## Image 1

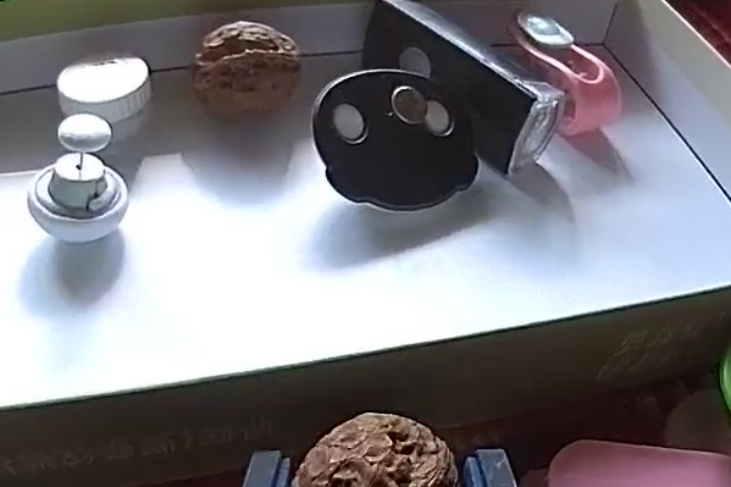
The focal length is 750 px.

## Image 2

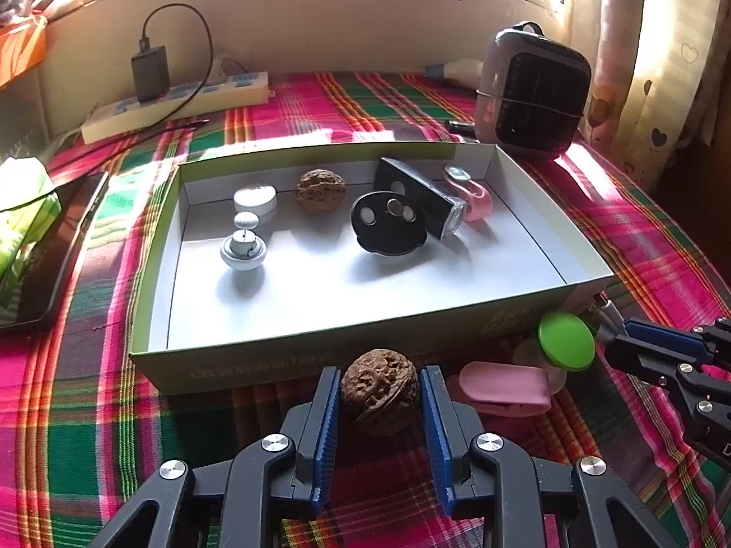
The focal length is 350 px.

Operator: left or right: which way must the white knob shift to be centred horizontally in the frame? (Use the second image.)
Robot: right
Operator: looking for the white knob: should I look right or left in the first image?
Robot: left
